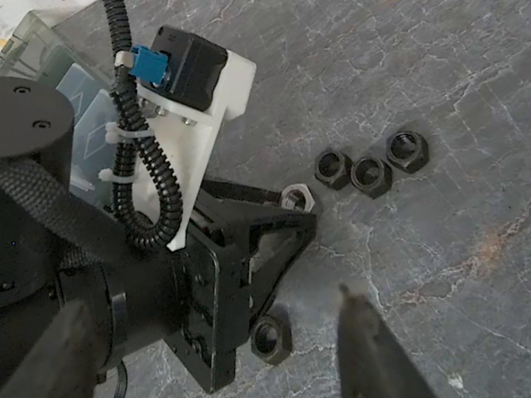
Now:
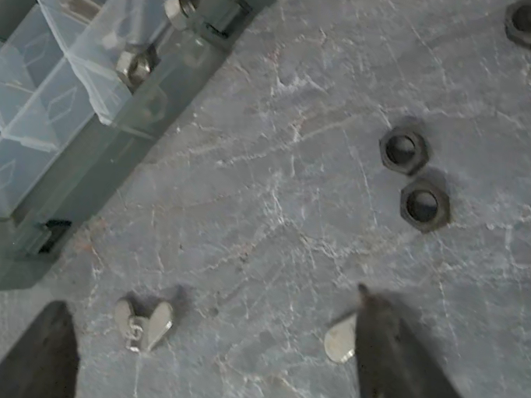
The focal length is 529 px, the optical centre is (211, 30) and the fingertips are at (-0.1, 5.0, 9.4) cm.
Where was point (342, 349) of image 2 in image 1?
out of view
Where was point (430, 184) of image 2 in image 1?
[274, 318]
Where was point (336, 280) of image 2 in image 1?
out of view
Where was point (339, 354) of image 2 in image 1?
out of view
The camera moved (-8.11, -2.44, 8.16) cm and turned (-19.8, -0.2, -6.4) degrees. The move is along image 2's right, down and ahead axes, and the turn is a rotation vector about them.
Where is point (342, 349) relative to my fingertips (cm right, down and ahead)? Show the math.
Same point in image 1: out of view, so can't triangulate
Estimated depth: about 25.6 cm
Right of the camera: about 6.3 cm
Down from the camera: about 14.5 cm
From the fingertips = (right, down, depth) - fingertips = (6.3, 14.5, 25.6) - (-0.1, 5.0, 9.4) = (6.4, 9.5, 16.2) cm
Between the fingers? no
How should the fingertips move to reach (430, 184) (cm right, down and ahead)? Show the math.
Same point in image 1: (274, 318)
Lens distortion: small
Corrected for the turn = (274, 318) rotated by (19.8, 0.2, 6.4) degrees = (249, 116)
Disparity in x = 249 - 430 = -181 px
Pixels from centre = 249 - 211 = 38 px
Depth = (focal length * move right - pixels from centre * move ahead) / disparity = (529 * (-8.11) - 38 * 8.16) / (-181) = (-4290.19 - 310.08) / (-181) = -4600.27 / (-181) = 25.4 cm
Right of the camera: about 10.5 cm
Down from the camera: about 6.9 cm
From the fingertips = (right, down, depth) - fingertips = (10.5, 6.9, 25.4) - (-0.1, 5.0, 9.4) = (10.6, 1.9, 16.0) cm
Between the fingers? no
